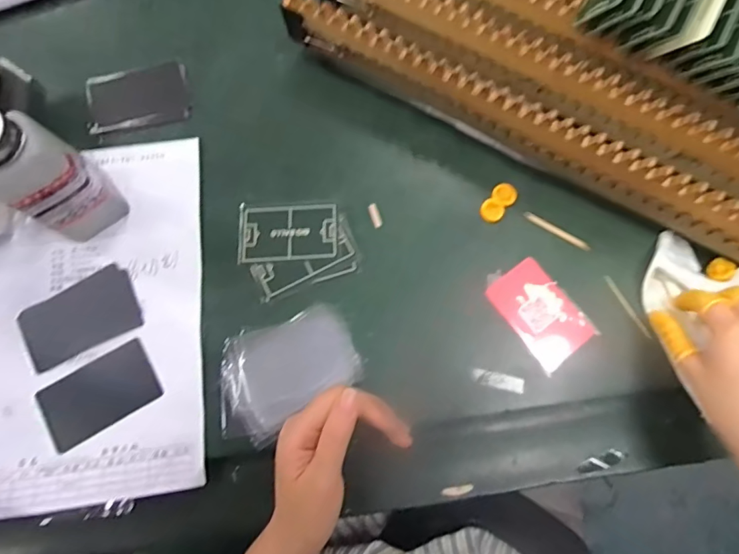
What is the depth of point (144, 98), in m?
0.45
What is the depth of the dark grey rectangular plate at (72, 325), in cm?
39.2
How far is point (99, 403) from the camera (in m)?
0.37
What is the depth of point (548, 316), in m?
0.41
